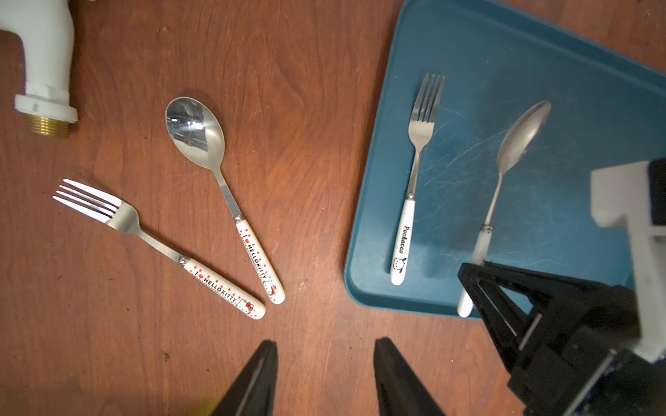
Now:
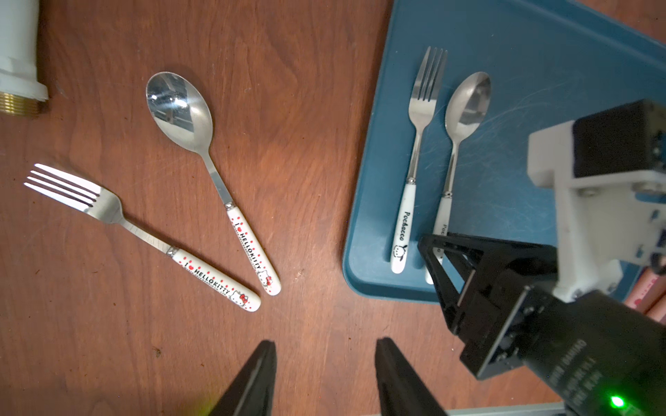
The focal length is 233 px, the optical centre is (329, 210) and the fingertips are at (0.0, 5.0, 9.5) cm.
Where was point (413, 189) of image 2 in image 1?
[412, 204]
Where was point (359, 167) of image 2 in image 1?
[361, 184]
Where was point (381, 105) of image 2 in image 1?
[382, 126]
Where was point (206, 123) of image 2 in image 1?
[219, 143]
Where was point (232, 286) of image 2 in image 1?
[239, 295]
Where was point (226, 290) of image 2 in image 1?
[233, 298]
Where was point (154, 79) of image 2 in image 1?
[173, 103]
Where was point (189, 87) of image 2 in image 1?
[206, 112]
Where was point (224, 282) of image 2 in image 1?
[231, 291]
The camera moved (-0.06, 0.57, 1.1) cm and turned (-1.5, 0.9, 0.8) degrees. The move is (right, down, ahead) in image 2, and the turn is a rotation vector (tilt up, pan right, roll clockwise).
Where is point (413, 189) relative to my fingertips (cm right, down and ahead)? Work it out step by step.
In image 1: (412, 204)
Lens distortion: small
Corrected for the turn = (412, 204) rotated by (1.5, -0.9, -0.8) degrees = (408, 197)
Parallax in y = 197 - 189 = 8 px, too small to triangulate
Depth by eye ≈ 20.7 cm
Right of the camera = (x - centre x) * depth / focal length = (413 - 329) * 20.7 / 233 = 7.5 cm
Down from the camera = (y - centre y) * depth / focal length = (189 - 210) * 20.7 / 233 = -1.9 cm
Offset = (right, down, depth) - fingertips = (7.5, -1.9, 20.7) - (0.0, 5.0, 9.5) = (7.5, -6.9, 11.2) cm
Would closing now pinch that exact spot? no
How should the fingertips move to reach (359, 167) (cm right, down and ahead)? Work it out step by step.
In image 1: (361, 184)
Lens distortion: small, but non-square pixels can throw off triangulation
Depth by eye ≈ 19.7 cm
Right of the camera ≈ 2.6 cm
Down from the camera ≈ -3.4 cm
Offset = (right, down, depth) - fingertips = (2.6, -3.4, 19.7) - (0.0, 5.0, 9.5) = (2.6, -8.4, 10.2) cm
Would closing now pinch that exact spot? no
